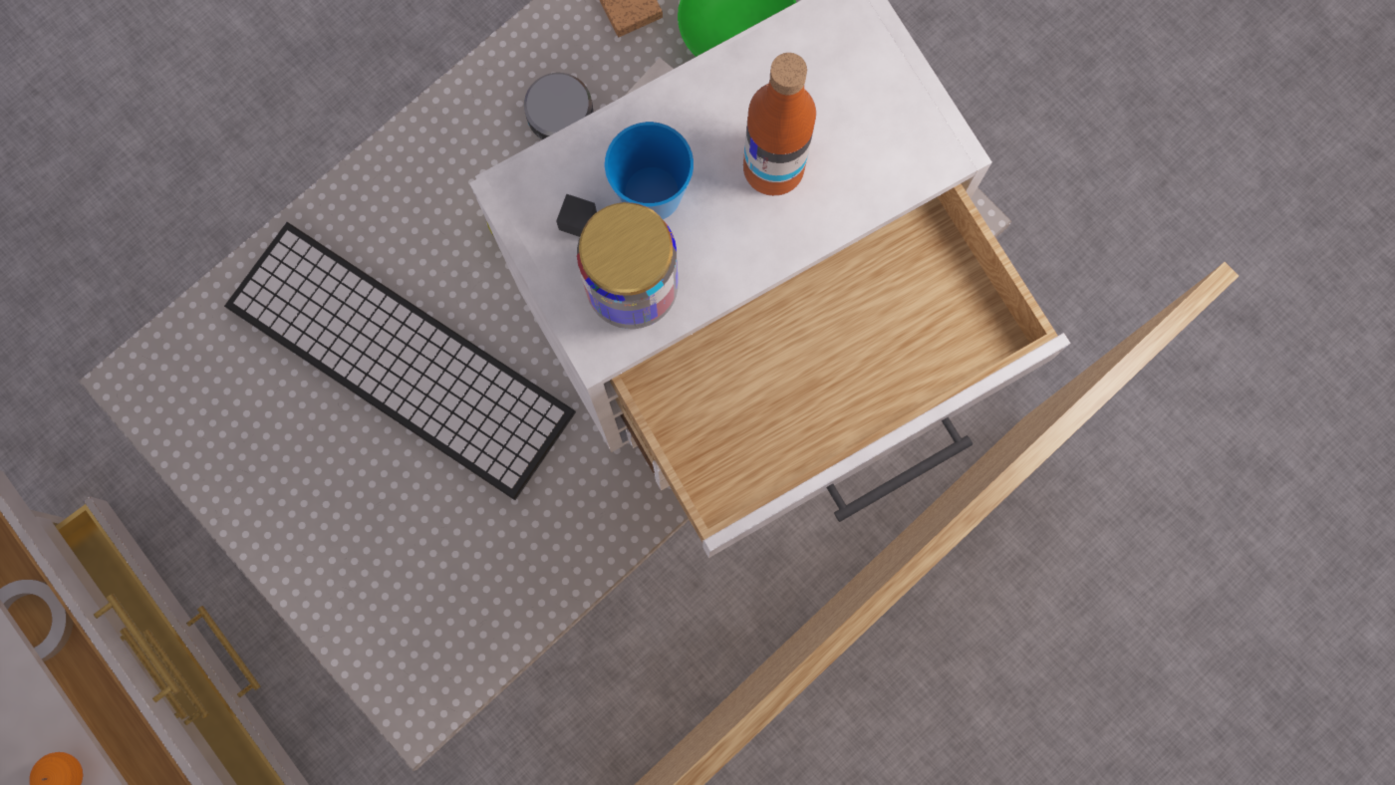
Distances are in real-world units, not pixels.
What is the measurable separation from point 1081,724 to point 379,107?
5.088ft

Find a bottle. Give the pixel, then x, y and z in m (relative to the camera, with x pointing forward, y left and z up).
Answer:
(779, 129), at (1.248, -0.071, 0.227)

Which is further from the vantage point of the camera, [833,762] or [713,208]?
[833,762]

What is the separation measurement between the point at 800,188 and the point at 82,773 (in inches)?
46.10

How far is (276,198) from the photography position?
2462 mm

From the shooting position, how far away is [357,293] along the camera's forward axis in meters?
1.785

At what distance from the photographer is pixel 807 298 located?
4.854ft

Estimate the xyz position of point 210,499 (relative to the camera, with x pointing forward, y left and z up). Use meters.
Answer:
(1.751, 0.587, -0.129)

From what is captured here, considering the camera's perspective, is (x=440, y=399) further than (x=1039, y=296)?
No

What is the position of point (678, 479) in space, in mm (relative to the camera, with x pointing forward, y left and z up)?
(1383, 19, -83)

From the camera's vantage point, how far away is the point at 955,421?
7.846 ft

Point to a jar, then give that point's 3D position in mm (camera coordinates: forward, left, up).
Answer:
[629,265], at (1254, 59, 110)

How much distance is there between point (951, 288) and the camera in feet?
4.861

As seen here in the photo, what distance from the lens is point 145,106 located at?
8.181 feet

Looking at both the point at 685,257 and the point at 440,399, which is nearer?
the point at 685,257

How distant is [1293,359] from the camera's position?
94.97 inches

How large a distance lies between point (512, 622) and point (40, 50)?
1.487 meters

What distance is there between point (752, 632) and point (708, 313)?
105.5 cm

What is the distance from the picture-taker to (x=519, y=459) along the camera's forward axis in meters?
1.743
